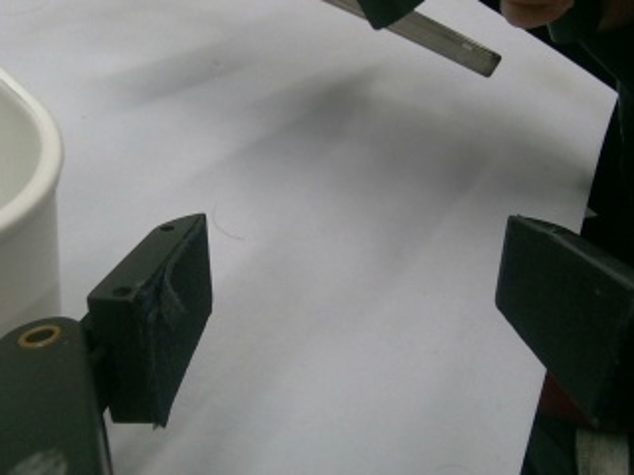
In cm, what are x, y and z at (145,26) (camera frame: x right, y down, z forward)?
(-10.6, -13.0, 26.2)

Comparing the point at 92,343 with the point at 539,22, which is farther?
the point at 539,22

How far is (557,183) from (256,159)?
0.236 m

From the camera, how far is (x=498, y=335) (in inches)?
8.57

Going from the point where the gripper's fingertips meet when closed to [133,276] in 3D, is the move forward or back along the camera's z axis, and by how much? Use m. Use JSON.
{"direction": "back", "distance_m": 0.041}

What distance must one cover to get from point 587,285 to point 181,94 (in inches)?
8.71

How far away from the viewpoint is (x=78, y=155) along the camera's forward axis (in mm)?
189

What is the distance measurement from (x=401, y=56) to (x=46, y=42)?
258mm

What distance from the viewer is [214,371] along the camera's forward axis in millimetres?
157

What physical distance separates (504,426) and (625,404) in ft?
0.430

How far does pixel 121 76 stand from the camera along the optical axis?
0.229m

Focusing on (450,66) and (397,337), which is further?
(450,66)

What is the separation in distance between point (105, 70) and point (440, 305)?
0.703 ft

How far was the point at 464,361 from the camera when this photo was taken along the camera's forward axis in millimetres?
201

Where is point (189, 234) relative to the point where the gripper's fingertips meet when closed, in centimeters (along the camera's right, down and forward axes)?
(-3.5, -0.3, -2.3)

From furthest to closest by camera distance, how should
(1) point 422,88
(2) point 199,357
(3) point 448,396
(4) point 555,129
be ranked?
1. (4) point 555,129
2. (1) point 422,88
3. (3) point 448,396
4. (2) point 199,357

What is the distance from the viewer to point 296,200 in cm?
22.2

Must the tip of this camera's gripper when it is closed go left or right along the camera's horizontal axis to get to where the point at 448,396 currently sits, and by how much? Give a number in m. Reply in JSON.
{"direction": "right", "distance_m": 0.049}

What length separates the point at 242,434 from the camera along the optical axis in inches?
5.81

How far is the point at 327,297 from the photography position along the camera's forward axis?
194 millimetres

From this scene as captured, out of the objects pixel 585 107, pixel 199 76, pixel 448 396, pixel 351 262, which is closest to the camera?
pixel 448 396

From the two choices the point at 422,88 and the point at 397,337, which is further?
the point at 422,88

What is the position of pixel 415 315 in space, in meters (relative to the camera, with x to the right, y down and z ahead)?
(0.047, 0.037, 0.206)

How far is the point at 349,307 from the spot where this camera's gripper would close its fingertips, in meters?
0.089

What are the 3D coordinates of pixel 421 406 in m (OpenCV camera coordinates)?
(0.043, 0.071, 0.179)

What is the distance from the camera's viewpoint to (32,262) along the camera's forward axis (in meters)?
0.077

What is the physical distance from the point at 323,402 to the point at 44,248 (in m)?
0.119
